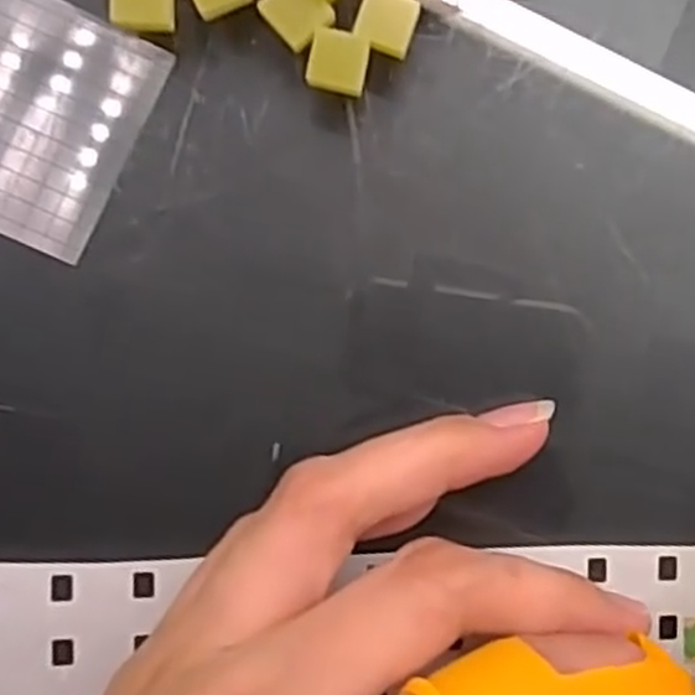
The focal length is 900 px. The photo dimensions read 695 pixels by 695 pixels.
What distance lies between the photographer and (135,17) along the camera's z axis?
175 millimetres

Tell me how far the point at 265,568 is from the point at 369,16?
0.102m

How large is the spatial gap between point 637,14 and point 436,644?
0.908 m

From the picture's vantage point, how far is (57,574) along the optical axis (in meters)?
0.181

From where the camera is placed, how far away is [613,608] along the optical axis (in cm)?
16.1

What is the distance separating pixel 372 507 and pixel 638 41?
2.929ft

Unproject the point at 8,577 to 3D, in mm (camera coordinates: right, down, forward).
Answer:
(-61, 43, 182)

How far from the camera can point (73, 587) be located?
181mm

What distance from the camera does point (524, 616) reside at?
15.2 centimetres

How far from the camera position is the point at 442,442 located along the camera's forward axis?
0.159 metres

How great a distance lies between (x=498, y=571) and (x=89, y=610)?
79 millimetres

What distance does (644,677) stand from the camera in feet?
0.488

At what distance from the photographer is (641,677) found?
14.8 centimetres

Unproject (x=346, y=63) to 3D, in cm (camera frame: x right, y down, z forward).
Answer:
(0.1, -5.4, 17.5)

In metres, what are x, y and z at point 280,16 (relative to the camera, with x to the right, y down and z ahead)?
(-0.011, -0.062, 0.175)

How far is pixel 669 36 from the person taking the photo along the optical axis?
914mm
